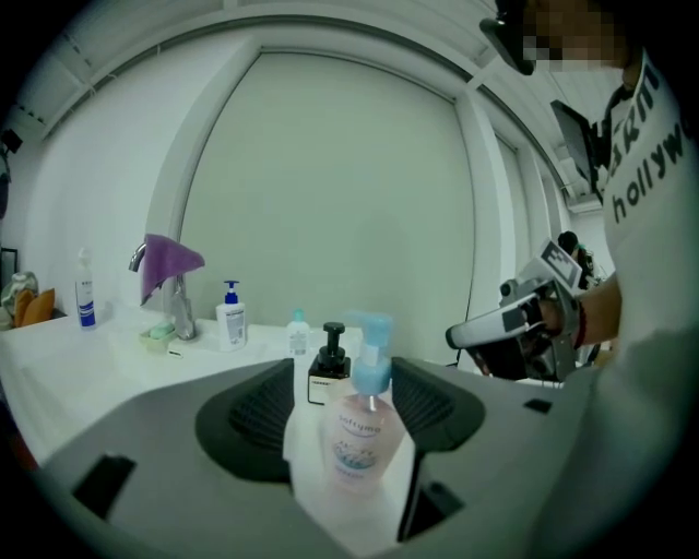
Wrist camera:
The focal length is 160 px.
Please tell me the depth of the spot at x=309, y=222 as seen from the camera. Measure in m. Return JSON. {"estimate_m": 0.650}
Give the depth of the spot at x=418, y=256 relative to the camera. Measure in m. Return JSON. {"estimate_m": 0.781}
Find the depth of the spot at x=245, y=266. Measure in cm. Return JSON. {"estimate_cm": 59.6}
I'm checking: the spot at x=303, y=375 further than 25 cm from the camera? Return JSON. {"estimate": true}
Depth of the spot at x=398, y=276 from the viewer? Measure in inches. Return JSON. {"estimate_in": 29.8}
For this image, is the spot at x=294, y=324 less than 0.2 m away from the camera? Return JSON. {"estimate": false}
